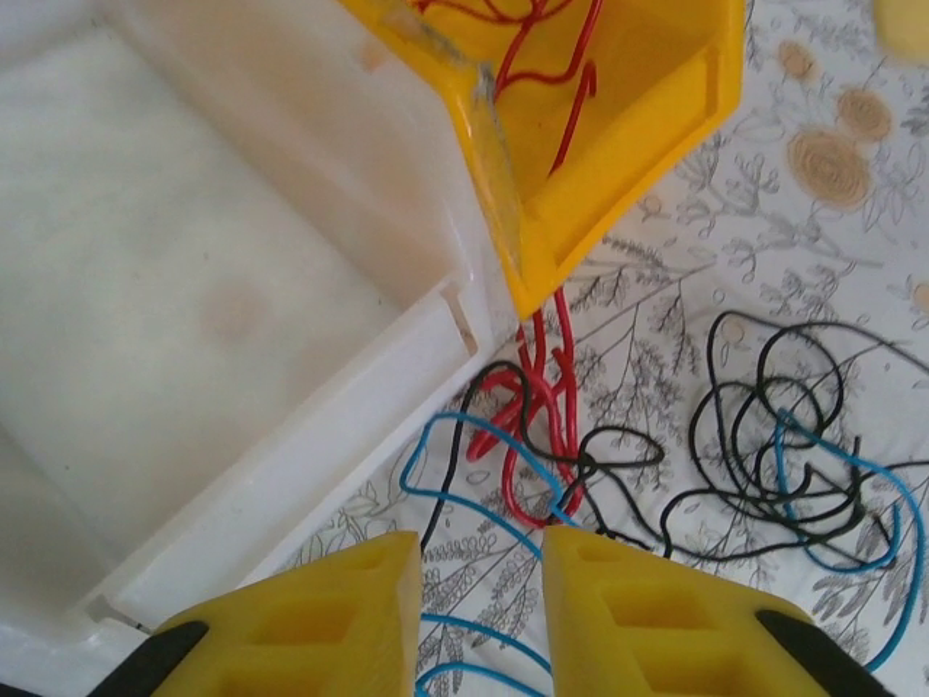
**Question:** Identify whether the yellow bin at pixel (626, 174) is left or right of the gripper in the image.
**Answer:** right

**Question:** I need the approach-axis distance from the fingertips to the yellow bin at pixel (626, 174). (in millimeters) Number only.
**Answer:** 108

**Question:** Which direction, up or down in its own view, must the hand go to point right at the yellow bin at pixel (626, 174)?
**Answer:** up

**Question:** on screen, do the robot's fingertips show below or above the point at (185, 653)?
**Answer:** above

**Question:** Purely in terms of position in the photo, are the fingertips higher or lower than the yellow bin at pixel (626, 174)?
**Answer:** lower

